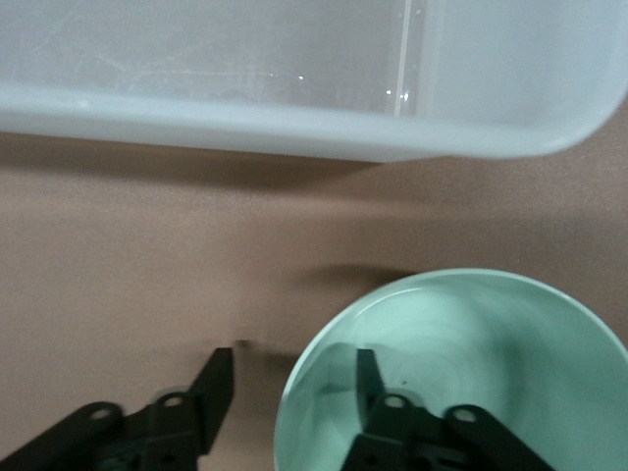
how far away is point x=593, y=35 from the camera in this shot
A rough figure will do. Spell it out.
seven centimetres
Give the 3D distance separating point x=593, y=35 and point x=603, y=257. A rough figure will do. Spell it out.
thirteen centimetres
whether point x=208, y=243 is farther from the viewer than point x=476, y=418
yes
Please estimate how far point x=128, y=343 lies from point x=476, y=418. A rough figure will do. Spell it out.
fourteen centimetres
